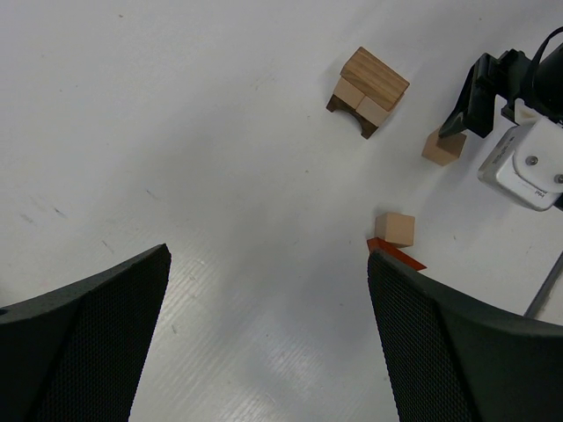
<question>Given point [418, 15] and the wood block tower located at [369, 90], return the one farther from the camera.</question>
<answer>Point [418, 15].</answer>
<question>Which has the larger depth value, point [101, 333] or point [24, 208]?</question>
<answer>Point [24, 208].</answer>
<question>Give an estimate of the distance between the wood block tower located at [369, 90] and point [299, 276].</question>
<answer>191 mm.</answer>
